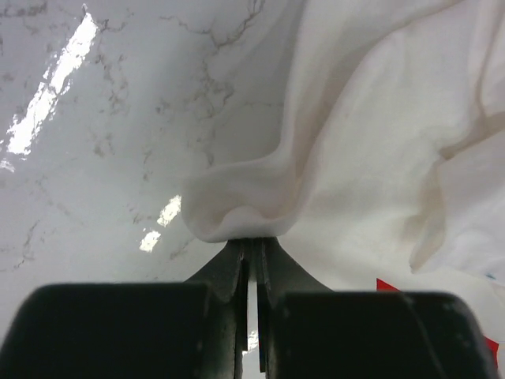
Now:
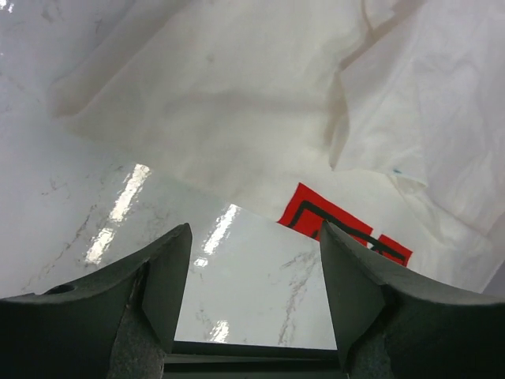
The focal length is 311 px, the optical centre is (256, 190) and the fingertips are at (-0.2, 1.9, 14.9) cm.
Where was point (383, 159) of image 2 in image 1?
[476, 261]
